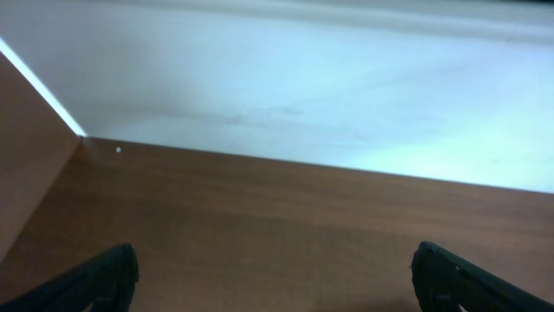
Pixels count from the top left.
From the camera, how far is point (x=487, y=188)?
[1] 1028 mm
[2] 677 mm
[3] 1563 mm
[2]
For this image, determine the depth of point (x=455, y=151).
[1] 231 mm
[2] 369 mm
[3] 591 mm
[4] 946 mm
[3]
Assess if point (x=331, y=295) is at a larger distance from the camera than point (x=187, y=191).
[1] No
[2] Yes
[1]
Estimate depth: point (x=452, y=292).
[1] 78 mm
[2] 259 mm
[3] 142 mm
[1]
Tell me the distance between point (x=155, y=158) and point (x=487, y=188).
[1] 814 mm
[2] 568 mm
[1]
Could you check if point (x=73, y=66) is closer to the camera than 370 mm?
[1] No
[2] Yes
[1]
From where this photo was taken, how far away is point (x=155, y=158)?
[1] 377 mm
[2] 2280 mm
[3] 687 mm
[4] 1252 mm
[3]
